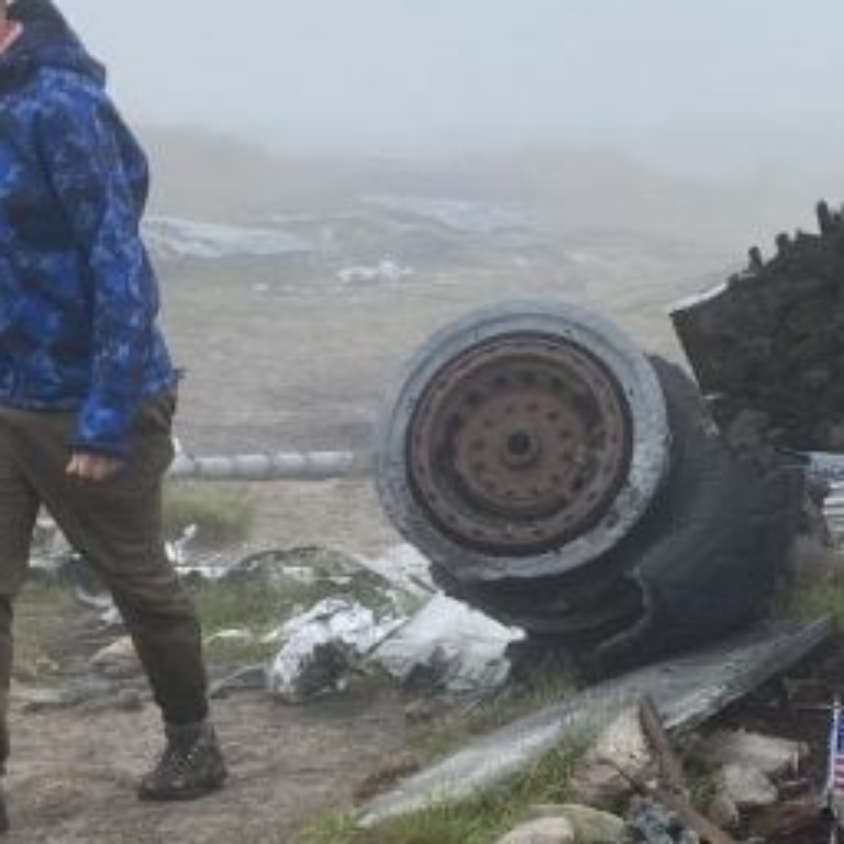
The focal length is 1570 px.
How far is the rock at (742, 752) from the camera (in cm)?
489.1
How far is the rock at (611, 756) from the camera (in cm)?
455.1
